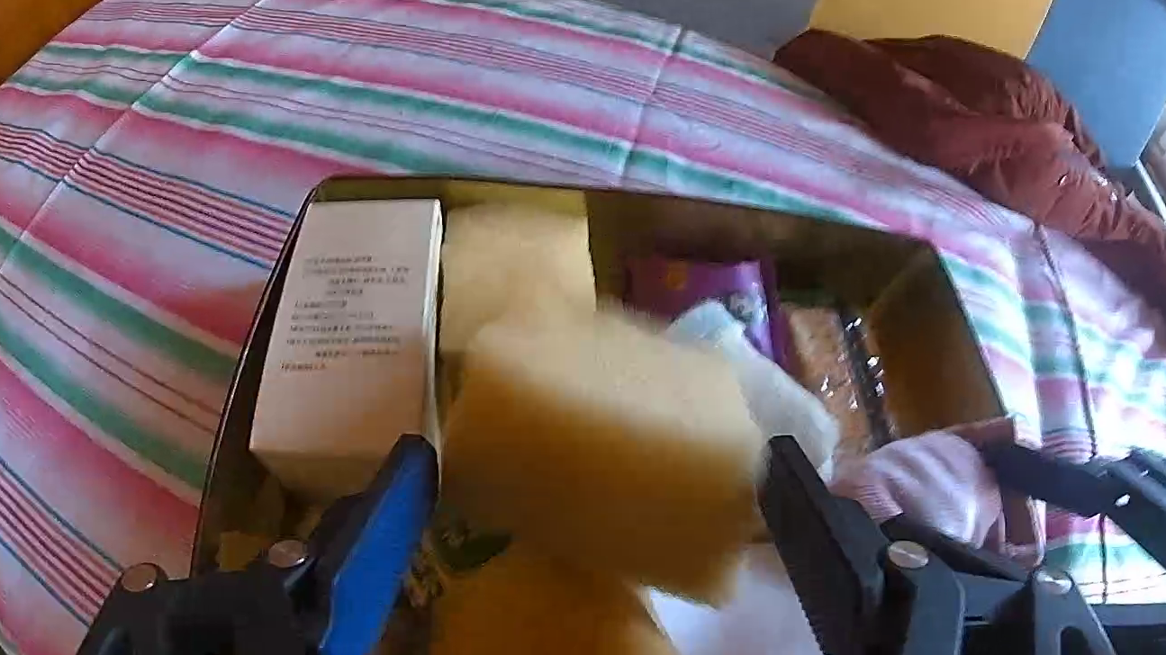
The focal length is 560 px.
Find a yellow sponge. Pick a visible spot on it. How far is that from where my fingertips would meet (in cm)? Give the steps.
Where the fingertips would meet: pixel (594, 435), depth ≈ 13.1 cm
Yellow sponge: pixel (600, 441), depth ≈ 11.4 cm
Ahead = object depth - fingertip depth = 11.4 - 13.1 = -1.7 cm
Right of the fingertips ≈ 0.1 cm
Down from the fingertips ≈ -0.3 cm
Total distance = √(ahead² + right² + down²) = √((-1.7)² + 0.1² + (-0.3)²) = 1.7 cm
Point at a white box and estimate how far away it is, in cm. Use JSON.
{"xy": [355, 327], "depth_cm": 15.4}
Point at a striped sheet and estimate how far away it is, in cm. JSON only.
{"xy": [294, 76], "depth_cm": 29.8}
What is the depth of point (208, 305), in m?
0.203
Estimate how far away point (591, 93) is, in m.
0.328
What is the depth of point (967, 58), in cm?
42.7
